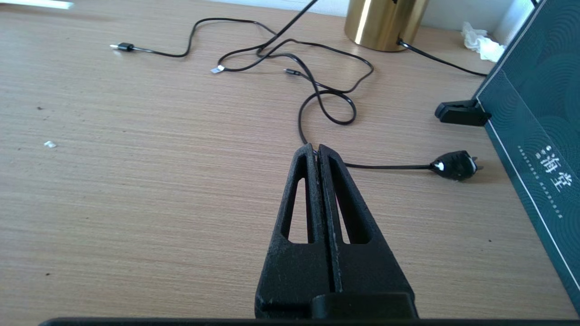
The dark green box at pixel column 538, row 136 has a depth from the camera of 28.8 centimeters.
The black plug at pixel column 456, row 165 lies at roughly 30.1 centimeters from the camera.
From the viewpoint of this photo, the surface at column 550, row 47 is 28.5 centimeters away.
